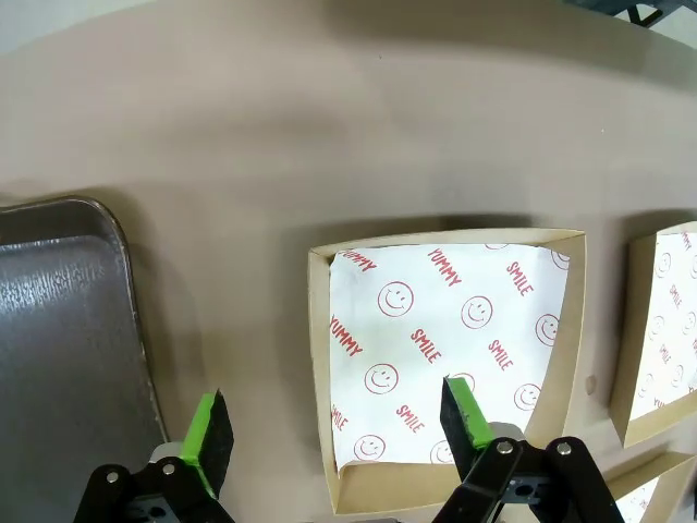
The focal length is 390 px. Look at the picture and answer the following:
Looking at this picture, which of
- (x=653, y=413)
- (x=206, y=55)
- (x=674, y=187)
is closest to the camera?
(x=206, y=55)

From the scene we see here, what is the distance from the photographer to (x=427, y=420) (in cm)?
21.4

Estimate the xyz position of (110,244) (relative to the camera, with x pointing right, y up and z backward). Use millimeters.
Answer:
(-118, 13, -177)

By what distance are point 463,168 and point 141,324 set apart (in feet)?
0.615

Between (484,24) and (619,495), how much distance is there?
0.347m

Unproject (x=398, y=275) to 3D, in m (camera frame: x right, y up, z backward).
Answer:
(0.028, -0.003, -0.196)

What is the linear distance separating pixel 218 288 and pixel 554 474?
166mm

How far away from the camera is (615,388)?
0.221 m

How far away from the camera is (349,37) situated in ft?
0.574

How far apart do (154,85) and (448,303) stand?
0.191 metres

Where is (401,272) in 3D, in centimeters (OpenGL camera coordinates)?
(3.0, -0.2, -19.6)

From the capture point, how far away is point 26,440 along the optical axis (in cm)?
19.3

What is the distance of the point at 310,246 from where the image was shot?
0.630 ft

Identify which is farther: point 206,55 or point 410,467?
point 410,467

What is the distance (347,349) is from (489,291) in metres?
0.081

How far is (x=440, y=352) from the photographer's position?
0.206 m

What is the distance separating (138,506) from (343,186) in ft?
0.517

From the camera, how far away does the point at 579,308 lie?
0.602ft

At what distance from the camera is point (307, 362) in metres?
0.202

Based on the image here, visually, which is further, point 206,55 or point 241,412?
point 241,412

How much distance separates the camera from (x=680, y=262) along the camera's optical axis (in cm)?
21.0

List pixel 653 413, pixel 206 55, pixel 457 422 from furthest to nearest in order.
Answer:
pixel 653 413 > pixel 206 55 > pixel 457 422

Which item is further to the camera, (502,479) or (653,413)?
(653,413)
